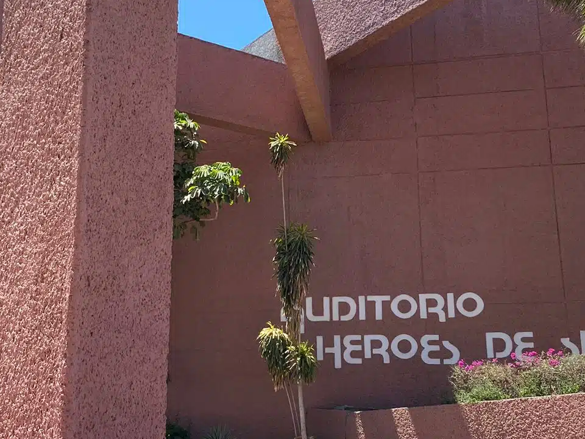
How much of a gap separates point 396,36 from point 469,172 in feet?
10.5

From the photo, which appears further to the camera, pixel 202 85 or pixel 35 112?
pixel 202 85

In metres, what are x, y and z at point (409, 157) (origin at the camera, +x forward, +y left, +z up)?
(17.25, -2.25, 1.20)

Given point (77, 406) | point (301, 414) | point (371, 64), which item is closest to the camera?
point (77, 406)

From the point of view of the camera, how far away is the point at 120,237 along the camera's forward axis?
5.02 m

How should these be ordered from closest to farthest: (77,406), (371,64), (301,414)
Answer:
(77,406) → (301,414) → (371,64)

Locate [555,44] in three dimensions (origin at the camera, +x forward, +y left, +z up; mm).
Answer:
(17042, -4994, 3334)

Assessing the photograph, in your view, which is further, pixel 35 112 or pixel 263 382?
pixel 263 382

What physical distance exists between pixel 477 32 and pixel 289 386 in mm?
7656

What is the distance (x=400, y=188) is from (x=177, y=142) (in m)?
4.45

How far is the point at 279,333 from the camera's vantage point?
596 inches

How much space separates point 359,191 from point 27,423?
42.9ft

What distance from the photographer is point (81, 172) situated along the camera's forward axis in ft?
15.6

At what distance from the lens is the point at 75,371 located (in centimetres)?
456

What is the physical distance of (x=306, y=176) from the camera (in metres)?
17.8

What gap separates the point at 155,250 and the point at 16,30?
1679 millimetres

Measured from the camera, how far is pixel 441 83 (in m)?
17.4

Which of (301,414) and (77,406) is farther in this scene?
(301,414)

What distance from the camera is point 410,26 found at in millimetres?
17756

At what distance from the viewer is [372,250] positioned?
55.9 ft

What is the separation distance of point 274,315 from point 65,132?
12667 mm

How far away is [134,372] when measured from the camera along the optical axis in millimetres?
5052

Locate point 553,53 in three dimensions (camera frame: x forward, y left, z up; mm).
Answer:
(17019, -4951, 3155)
